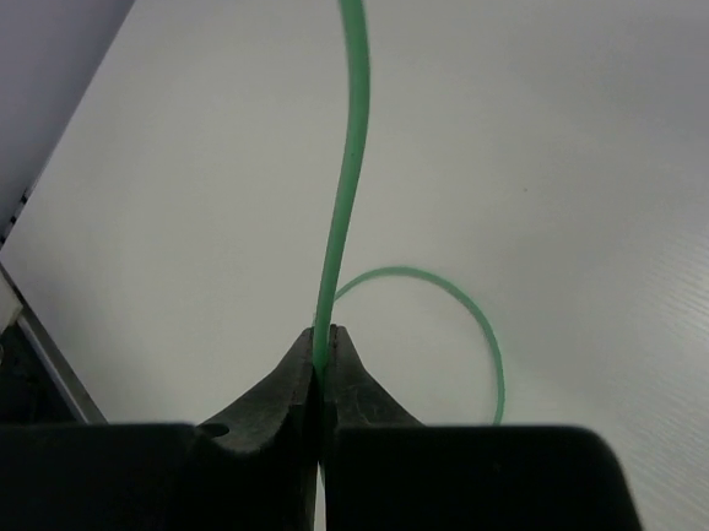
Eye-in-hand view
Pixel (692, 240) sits 23 cm from the camera.
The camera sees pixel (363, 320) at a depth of 30 cm.
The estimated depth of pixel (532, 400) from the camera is 24 cm.
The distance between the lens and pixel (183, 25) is 48 cm.
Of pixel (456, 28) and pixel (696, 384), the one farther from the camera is pixel (456, 28).
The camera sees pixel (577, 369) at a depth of 24 cm.
